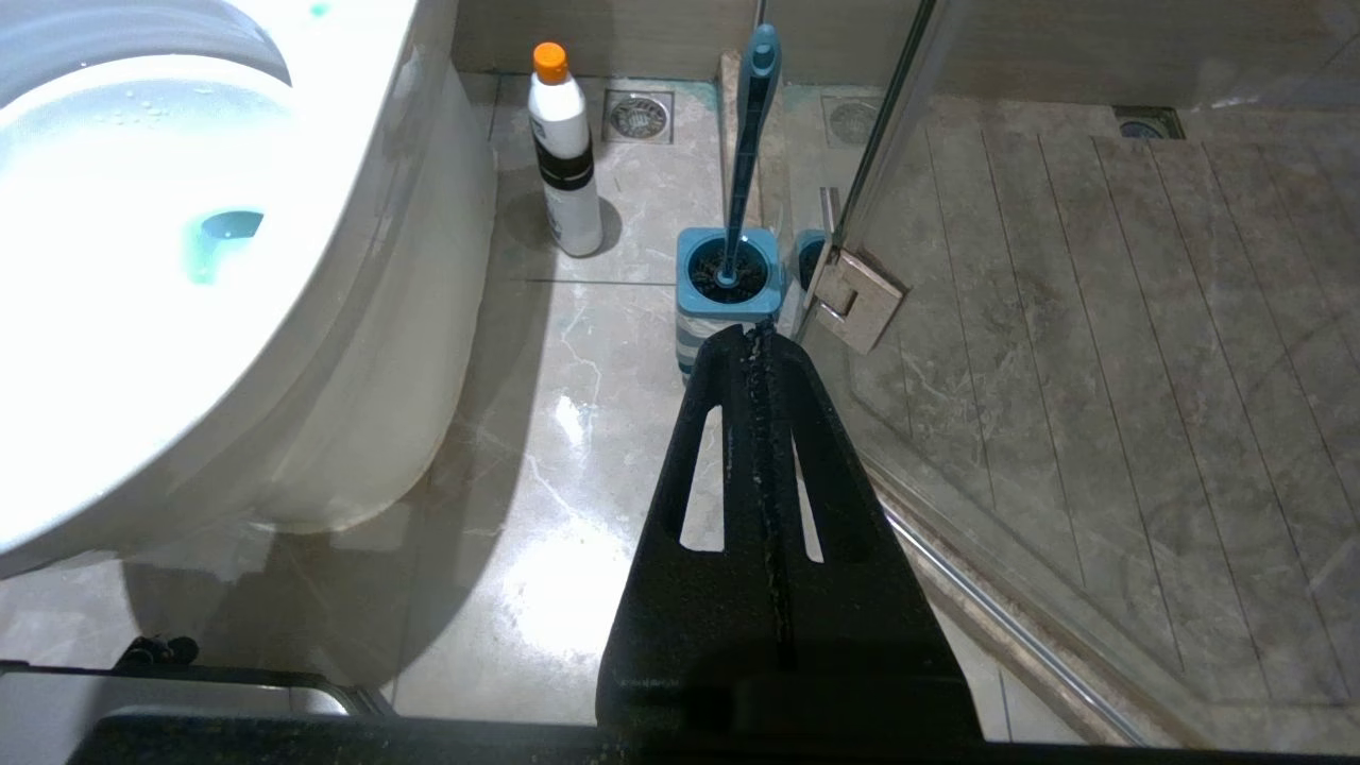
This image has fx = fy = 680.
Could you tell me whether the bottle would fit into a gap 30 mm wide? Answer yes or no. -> no
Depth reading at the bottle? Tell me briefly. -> Estimated at 660 mm.
